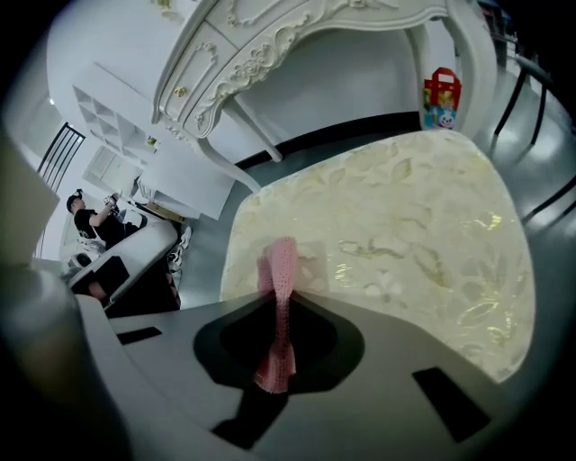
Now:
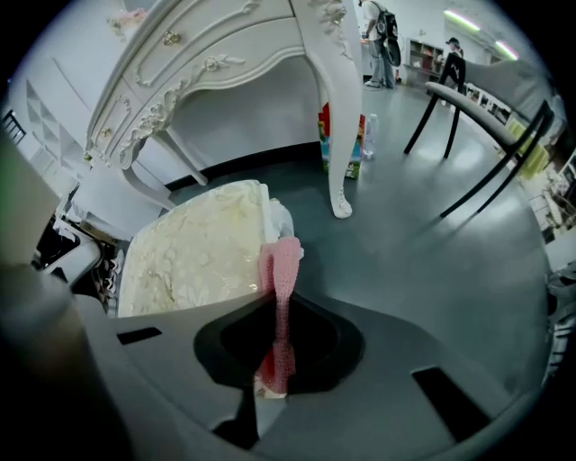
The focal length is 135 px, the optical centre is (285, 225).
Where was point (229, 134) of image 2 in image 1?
[310, 103]
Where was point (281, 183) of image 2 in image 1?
hidden
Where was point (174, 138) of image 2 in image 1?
[246, 111]
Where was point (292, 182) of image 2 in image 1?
hidden
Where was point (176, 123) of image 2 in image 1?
[249, 94]
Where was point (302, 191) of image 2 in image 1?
hidden
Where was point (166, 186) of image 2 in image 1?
[237, 165]
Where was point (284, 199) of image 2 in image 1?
hidden
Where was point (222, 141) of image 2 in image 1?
[302, 112]
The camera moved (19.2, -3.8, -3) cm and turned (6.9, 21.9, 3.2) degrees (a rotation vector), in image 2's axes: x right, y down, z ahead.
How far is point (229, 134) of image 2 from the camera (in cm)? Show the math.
Same point in image 1: (310, 103)
Lens distortion: too large to triangulate
Depth by eye ≈ 67.4 cm
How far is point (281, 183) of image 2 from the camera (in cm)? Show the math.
Same point in image 1: hidden, so can't triangulate
Depth by eye ≈ 73.8 cm
